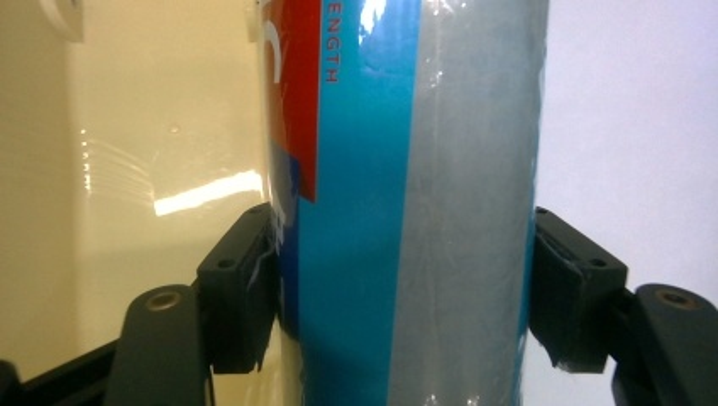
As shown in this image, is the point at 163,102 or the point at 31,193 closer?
the point at 31,193

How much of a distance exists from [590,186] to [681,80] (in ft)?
0.536

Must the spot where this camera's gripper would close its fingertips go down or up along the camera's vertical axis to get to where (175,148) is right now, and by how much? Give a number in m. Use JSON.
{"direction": "up", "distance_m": 0.049}

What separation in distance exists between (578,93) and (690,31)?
0.158 meters

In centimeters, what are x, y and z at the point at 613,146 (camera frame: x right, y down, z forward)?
(25.1, -5.6, 36.0)

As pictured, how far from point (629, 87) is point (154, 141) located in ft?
1.451

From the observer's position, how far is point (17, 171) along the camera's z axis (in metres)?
0.215

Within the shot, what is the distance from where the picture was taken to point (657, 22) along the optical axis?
0.381 meters

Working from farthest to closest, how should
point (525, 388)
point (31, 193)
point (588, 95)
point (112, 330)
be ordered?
point (588, 95)
point (525, 388)
point (112, 330)
point (31, 193)

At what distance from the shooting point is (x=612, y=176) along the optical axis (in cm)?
35.7

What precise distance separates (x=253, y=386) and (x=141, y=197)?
164 mm

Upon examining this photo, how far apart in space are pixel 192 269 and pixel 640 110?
44.5 cm

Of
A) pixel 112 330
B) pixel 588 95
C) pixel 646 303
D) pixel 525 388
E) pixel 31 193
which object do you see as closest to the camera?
pixel 646 303

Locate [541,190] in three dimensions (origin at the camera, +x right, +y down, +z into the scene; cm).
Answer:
(17.0, -1.2, 34.2)

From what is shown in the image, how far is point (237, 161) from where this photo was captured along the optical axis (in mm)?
283

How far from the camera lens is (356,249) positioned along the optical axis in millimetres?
65

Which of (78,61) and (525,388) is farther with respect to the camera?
(525,388)

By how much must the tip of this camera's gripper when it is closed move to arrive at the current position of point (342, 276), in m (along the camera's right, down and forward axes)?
(-0.013, 0.006, -0.047)

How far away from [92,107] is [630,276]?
0.489 m

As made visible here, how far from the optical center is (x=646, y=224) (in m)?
0.361

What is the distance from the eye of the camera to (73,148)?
26.1 centimetres

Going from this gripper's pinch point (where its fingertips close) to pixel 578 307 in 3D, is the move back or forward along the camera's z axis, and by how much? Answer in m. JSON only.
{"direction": "back", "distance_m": 0.044}

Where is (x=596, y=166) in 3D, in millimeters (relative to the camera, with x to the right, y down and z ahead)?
(231, -36, 355)

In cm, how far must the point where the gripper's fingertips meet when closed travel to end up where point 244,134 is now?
20.7

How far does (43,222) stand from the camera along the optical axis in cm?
23.2

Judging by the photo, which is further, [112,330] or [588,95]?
[588,95]

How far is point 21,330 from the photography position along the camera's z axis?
21.3 cm
